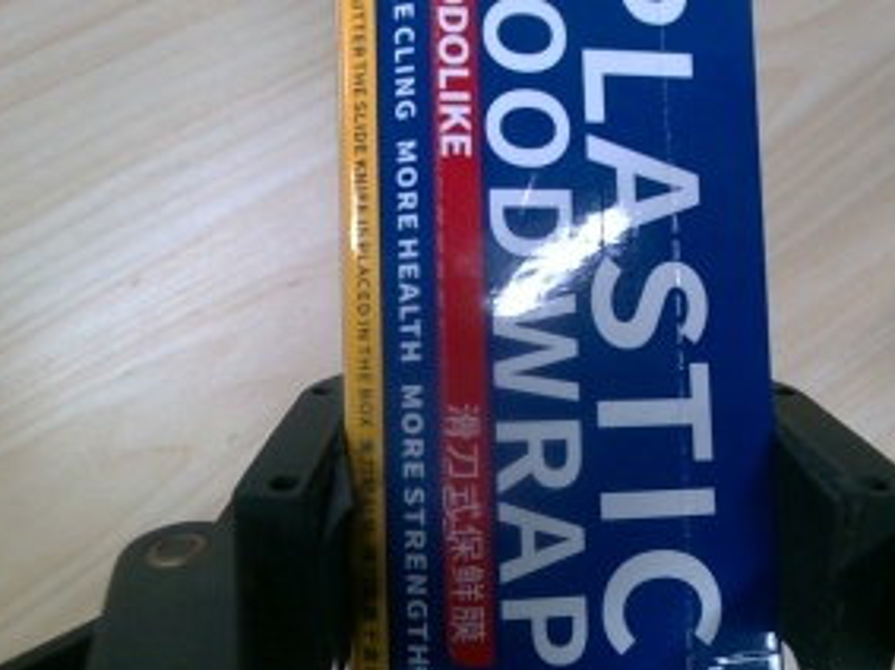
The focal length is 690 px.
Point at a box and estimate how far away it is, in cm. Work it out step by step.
Location: (558, 355)
Edges: (345, 383), (765, 372)
Size in pixels = sqrt((765 - 345)**2 + (383 - 372)**2) = 420 px
Physical size ~ 5.3 cm
Distance = focal length * physical size / size in pixels = 690 * 5.3 / 420 = 8.7 cm
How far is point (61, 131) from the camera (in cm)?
19.7
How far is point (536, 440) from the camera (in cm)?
8.4
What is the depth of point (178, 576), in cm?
6.4
